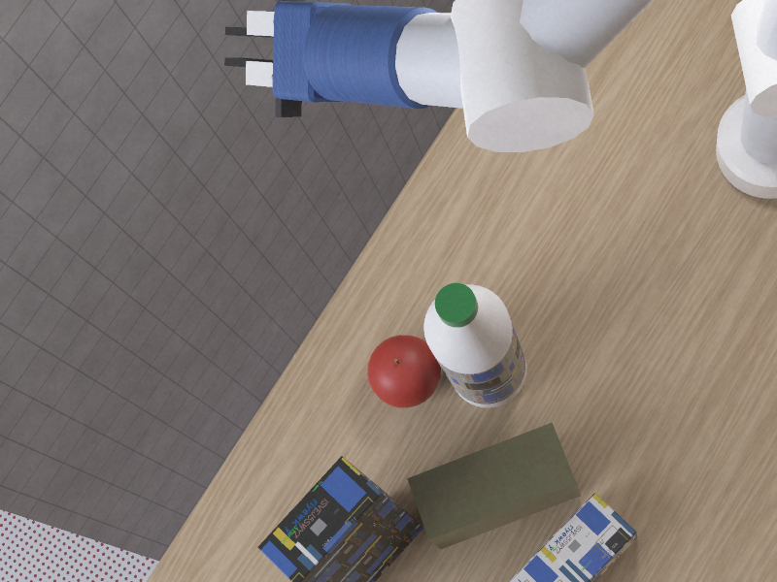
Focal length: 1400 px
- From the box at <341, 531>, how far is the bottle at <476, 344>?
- roughly 17.0 centimetres
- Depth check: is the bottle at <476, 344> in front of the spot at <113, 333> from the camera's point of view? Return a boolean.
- true
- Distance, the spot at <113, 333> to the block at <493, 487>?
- roughly 65.6 centimetres
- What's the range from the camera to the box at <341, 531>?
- roughly 99.0 centimetres
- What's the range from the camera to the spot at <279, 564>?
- roughly 99.2 centimetres
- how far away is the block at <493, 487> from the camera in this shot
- roughly 110.6 centimetres
